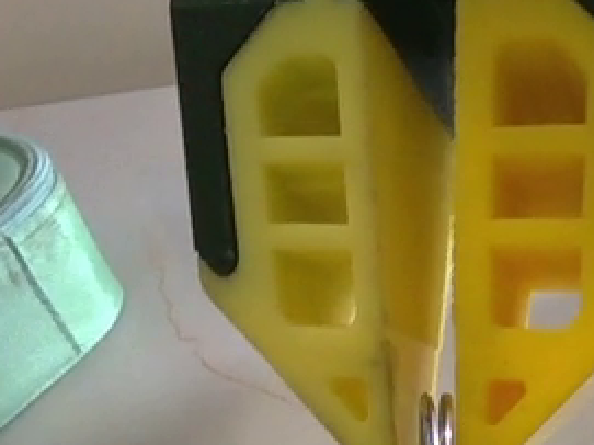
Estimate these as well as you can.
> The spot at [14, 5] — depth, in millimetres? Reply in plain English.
The spot at [14, 5] appears at a camera distance of 749 millimetres.
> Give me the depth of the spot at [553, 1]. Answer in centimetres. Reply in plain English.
The spot at [553, 1] appears at a camera distance of 9.2 centimetres.
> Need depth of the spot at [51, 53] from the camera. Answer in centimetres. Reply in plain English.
From the viewpoint of this photo, the spot at [51, 53] is 76.9 centimetres away.
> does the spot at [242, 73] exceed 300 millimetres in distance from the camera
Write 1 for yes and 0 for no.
0
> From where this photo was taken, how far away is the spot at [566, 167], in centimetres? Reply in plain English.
Along the camera's viewing axis, the spot at [566, 167] is 9.5 centimetres out.
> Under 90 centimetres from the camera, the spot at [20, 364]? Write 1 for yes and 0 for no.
1
